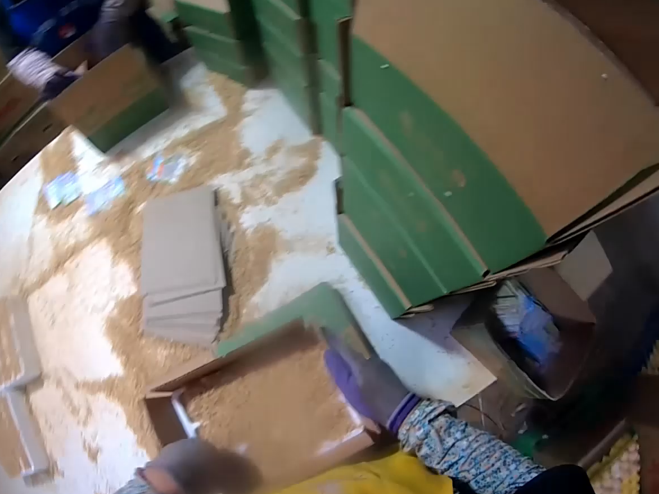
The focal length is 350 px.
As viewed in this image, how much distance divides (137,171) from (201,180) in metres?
0.191

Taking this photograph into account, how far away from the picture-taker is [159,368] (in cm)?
65.8

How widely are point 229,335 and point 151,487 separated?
392 millimetres

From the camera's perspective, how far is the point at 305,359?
487mm

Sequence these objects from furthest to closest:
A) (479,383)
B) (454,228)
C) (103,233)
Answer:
(103,233)
(479,383)
(454,228)

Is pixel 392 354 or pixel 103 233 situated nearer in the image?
pixel 392 354

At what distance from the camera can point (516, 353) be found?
0.628 meters

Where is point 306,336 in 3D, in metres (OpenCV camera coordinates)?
(-0.033, 0.132, 0.501)

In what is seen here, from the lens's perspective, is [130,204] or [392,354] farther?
[130,204]

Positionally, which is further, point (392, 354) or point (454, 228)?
point (392, 354)

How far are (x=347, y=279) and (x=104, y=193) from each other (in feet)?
2.181

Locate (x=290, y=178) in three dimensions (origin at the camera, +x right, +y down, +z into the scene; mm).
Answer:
(-85, -155, 766)

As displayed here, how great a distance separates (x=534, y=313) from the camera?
605mm

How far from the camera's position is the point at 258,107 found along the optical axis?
0.824 metres

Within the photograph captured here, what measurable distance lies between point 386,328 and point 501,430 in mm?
1068

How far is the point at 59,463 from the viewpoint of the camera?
58.9 cm

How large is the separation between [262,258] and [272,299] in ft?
0.292

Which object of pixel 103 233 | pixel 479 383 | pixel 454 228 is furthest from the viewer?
pixel 103 233

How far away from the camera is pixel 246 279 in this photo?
0.700 metres

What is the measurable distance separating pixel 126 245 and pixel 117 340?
22.9 cm

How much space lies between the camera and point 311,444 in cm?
45.3

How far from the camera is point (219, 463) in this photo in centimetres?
42.8

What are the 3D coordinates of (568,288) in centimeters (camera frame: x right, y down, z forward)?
(44.4, 6.8, 52.3)
